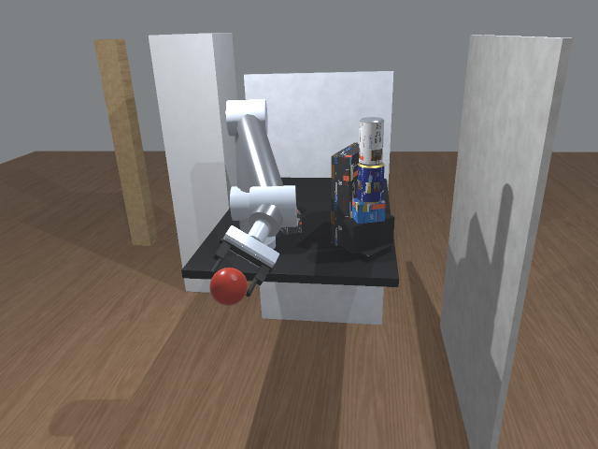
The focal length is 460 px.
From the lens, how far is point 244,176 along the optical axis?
134.5 cm

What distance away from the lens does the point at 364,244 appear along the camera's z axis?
1.339 metres

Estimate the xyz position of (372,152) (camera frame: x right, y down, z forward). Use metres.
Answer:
(0.199, -0.196, 1.237)

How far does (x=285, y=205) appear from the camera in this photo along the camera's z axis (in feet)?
3.599

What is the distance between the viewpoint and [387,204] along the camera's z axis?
176.6 centimetres

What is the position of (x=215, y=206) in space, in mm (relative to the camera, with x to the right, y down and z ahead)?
(-459, -100, 2503)

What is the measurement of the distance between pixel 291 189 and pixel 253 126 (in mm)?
272

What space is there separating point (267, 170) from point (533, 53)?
2.354ft

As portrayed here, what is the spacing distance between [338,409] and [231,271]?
3.834 ft

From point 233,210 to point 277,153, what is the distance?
32.01 inches

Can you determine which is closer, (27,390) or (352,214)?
(352,214)

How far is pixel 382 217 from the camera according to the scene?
1321mm

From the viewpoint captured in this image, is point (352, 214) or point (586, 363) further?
point (586, 363)

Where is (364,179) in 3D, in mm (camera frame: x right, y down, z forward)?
(183, -126, 1268)

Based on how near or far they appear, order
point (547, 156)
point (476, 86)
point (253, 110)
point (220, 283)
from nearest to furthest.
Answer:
point (220, 283) → point (547, 156) → point (253, 110) → point (476, 86)

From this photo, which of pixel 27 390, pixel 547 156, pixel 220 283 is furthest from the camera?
pixel 27 390

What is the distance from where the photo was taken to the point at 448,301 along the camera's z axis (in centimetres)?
213.0

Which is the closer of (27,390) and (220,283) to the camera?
(220,283)

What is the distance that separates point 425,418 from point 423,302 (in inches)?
33.61

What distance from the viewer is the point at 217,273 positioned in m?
0.940

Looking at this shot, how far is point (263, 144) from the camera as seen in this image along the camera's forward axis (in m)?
1.240

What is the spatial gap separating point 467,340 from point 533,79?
1012 mm

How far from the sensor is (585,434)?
1705 millimetres
